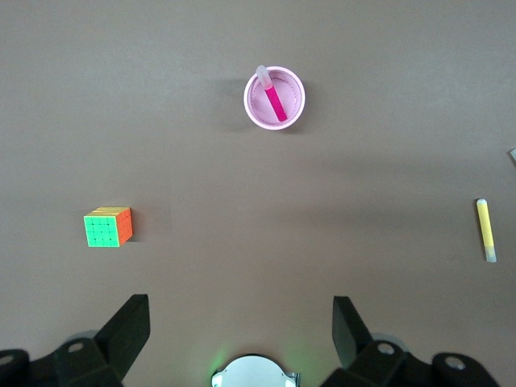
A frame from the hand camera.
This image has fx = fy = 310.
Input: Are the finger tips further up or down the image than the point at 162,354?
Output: up
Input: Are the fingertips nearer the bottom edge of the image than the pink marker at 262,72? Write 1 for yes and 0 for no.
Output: 1
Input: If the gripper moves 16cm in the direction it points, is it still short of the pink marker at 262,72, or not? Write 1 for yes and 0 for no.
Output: 1
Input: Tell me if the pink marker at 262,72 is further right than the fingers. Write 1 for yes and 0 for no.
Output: 1
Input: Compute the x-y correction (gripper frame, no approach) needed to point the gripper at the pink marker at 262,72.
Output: 1.3cm right and 21.0cm up
